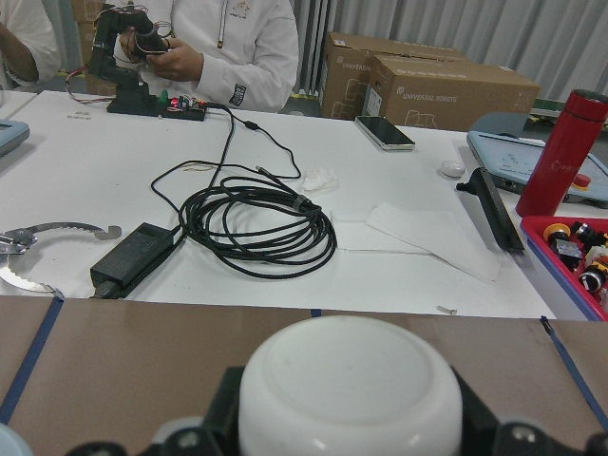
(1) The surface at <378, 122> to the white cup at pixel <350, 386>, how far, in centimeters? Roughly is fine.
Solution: 98 centimeters or so.
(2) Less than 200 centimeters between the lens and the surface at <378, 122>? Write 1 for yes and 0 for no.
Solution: 1
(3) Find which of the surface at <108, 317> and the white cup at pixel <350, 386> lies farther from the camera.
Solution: Farther: the surface at <108, 317>
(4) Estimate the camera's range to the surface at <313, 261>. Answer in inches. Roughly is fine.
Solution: About 24 inches.
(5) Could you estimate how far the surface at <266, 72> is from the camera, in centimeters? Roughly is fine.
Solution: Estimated at 121 centimeters.
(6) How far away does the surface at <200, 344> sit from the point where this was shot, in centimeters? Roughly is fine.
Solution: I'd estimate 39 centimeters.
